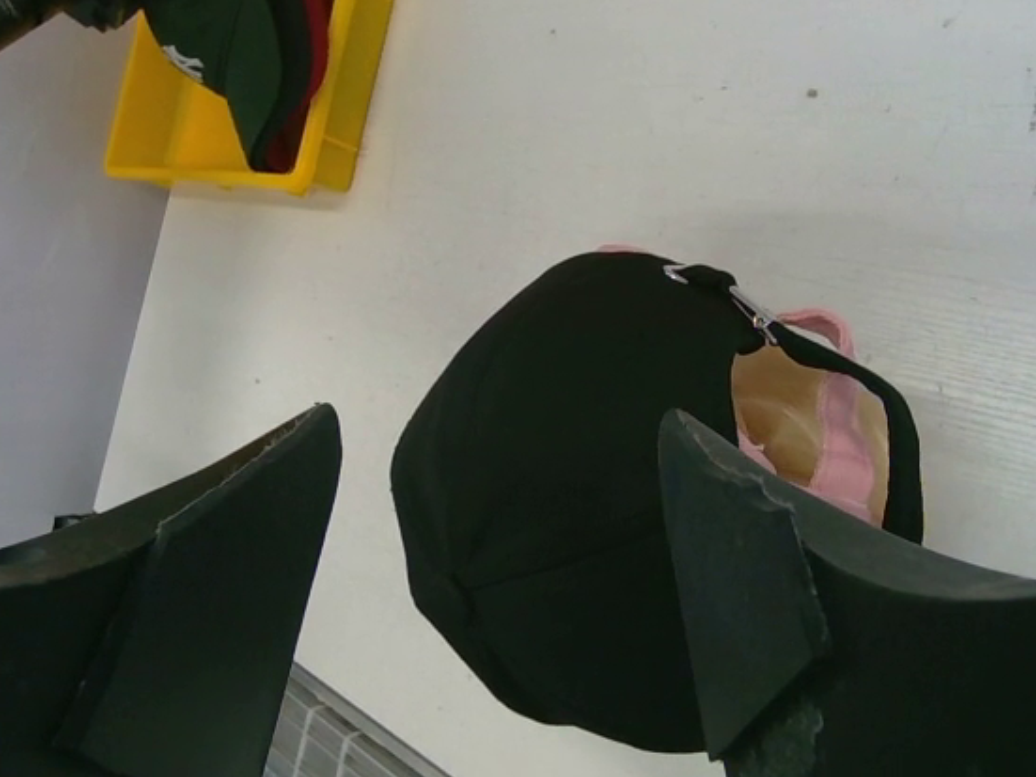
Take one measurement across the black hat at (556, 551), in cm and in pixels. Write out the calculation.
Actual size ≈ 15.6 cm
Edges: (532, 717), (599, 255)
Apparent size = √((599 − 532)² + (717 − 255)²) = 467 px
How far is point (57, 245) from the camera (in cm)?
80.8
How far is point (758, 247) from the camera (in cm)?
43.1
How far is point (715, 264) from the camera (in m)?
0.446
